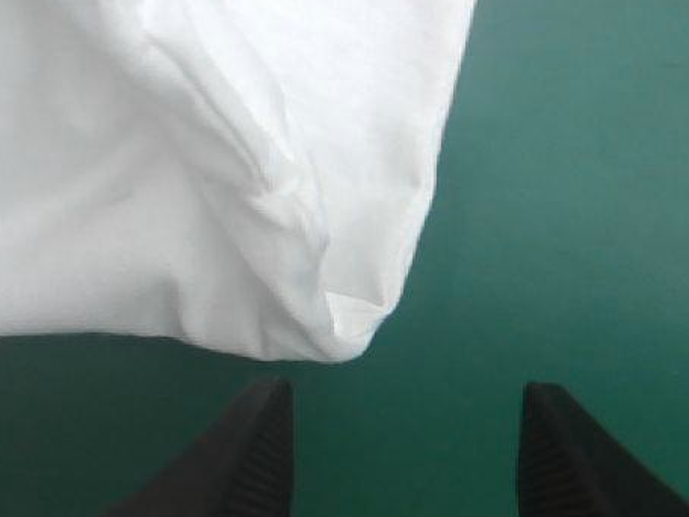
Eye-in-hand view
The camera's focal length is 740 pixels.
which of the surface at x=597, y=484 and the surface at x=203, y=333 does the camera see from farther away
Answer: My answer is the surface at x=203, y=333.
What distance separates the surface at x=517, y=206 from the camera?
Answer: Its depth is about 18.2cm.
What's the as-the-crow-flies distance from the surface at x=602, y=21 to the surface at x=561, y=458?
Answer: Looks like 11.5cm.
